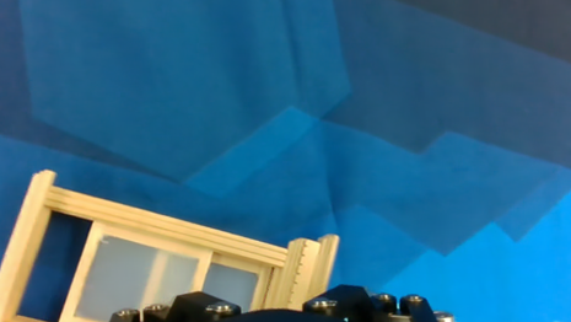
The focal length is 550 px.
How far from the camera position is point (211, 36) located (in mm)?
294

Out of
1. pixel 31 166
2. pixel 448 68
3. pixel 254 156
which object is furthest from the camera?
pixel 448 68

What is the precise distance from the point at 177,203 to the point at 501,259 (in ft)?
0.621

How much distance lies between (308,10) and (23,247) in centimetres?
18.9

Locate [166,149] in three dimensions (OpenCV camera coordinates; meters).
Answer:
(-0.061, -0.006, 0.284)

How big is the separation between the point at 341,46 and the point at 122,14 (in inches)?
4.71

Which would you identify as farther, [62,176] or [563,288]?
[563,288]

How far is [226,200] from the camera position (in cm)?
28.9

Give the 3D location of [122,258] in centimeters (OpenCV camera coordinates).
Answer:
(-8.0, 4.8, 27.1)

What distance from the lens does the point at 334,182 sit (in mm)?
304

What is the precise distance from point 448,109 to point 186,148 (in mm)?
154

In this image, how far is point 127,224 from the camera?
0.878 feet

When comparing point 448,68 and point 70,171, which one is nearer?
point 70,171

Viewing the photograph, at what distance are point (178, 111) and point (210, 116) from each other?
17 mm

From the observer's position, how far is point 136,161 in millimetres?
280

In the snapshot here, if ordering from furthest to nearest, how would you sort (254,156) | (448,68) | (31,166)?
(448,68), (254,156), (31,166)

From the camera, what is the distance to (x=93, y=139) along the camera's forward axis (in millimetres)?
276

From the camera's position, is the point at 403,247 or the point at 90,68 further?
the point at 403,247

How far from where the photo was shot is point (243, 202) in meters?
0.291

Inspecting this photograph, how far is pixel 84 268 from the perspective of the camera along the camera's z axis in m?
0.267

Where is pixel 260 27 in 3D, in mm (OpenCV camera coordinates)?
(-13, -73, 301)

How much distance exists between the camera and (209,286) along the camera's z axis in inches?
11.12
